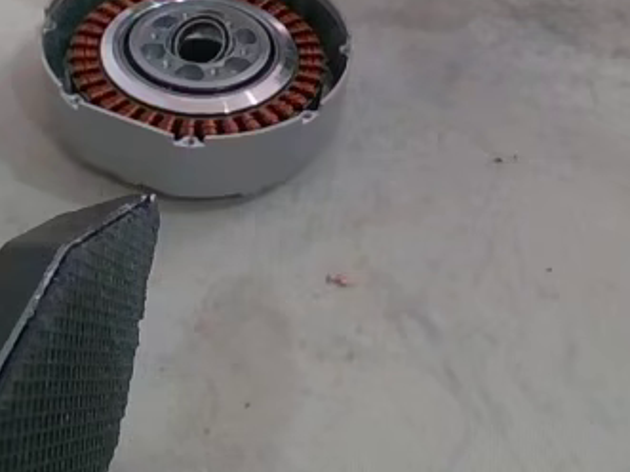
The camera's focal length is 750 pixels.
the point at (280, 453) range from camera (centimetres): 16.1
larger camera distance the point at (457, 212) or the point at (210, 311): point at (457, 212)
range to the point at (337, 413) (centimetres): 16.8
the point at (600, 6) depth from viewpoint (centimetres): 29.0
